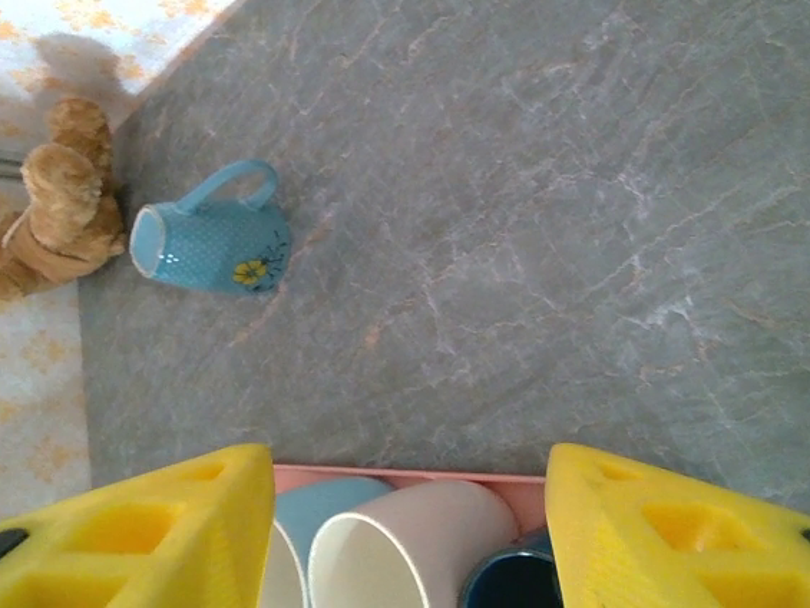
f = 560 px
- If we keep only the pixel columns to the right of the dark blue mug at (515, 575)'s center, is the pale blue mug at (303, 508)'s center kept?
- no
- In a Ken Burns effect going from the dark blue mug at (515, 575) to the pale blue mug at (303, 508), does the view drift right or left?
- left
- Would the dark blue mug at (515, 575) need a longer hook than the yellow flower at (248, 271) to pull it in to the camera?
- no
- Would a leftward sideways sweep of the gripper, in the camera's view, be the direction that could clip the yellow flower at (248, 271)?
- yes
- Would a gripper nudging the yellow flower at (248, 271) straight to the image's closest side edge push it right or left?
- left
